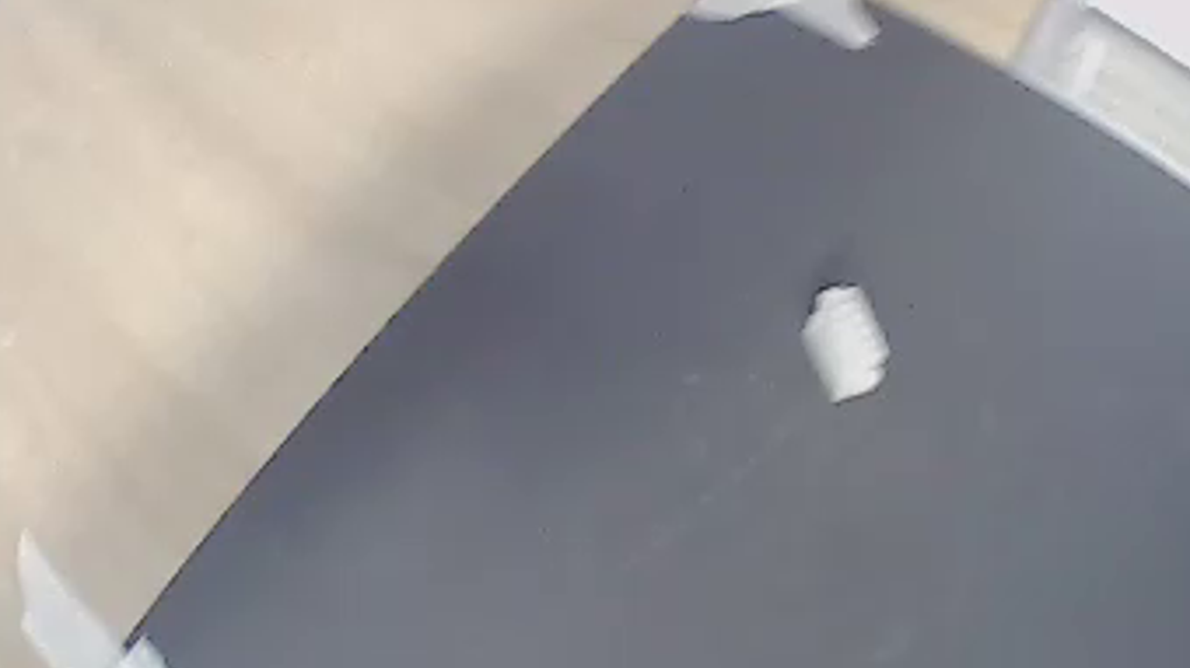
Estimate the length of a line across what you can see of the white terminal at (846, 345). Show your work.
Actual size ≈ 3.2 cm
Edge pixels: (822, 292), (868, 394)
Apparent size = √((868 − 822)² + (394 − 292)²) = 112 px
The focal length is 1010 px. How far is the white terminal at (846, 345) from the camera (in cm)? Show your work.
Distance from the camera = focal length × actual size ÷ apparent size = 1010 × 3.2 ÷ 112 = 28.9 cm
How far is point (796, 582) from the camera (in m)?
0.26
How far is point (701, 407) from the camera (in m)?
0.28
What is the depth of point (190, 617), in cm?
23.6
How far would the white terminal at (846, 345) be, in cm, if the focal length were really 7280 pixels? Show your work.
Distance from the camera = focal length × actual size ÷ apparent size = 7280 × 3.2 ÷ 112 = 208.0 cm
